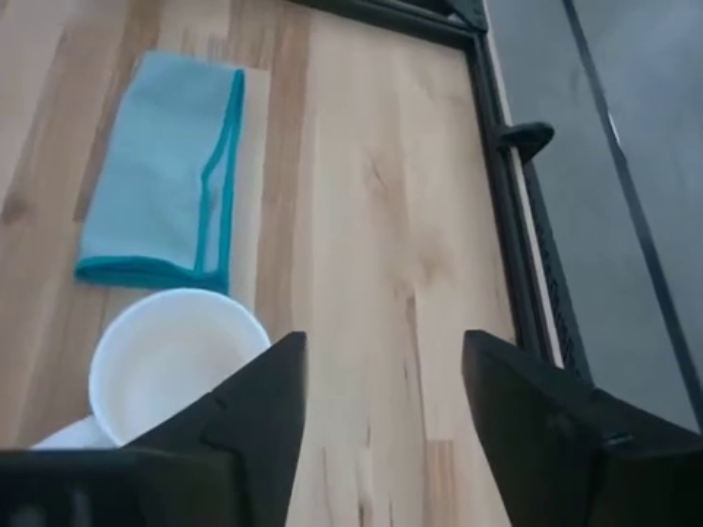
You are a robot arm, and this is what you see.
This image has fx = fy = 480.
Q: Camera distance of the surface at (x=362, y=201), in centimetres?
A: About 42.1 centimetres
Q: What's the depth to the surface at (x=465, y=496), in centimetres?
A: About 34.2 centimetres
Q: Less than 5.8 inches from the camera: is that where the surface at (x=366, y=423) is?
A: Nope
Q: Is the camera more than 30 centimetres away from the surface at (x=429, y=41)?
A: Yep
